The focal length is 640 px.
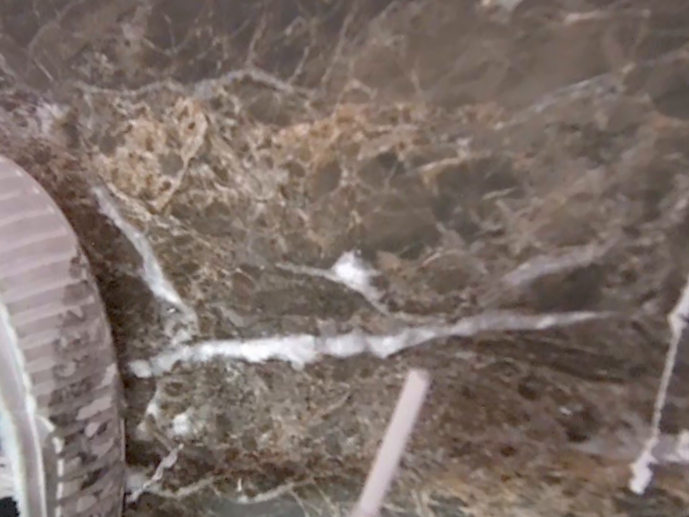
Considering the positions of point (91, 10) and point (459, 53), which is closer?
point (459, 53)

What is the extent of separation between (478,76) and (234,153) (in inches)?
2.04

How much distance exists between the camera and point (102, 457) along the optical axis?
13.5 cm

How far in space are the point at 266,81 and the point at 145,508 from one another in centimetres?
9.6

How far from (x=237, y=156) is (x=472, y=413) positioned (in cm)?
7.1

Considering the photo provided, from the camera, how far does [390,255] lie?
0.134m

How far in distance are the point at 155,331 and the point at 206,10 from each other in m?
0.067

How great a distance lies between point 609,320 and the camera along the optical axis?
12.4 cm

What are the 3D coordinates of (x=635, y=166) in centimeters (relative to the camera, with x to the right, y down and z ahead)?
(5.2, -1.4, 12.4)

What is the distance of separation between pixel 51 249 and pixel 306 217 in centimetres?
5.3

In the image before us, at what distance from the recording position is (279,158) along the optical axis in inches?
5.52

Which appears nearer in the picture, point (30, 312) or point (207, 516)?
point (30, 312)

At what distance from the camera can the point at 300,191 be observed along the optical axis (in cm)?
13.9

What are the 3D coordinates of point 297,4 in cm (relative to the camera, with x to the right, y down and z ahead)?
(-1.0, -4.8, 14.0)

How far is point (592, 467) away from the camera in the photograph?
12.3 cm

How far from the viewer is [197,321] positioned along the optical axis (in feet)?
0.472

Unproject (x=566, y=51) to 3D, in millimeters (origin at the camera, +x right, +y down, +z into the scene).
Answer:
(40, -34, 127)

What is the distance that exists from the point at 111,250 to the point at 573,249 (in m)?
0.101

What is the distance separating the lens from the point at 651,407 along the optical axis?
12.1 centimetres

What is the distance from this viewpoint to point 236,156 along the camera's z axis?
14.3 centimetres
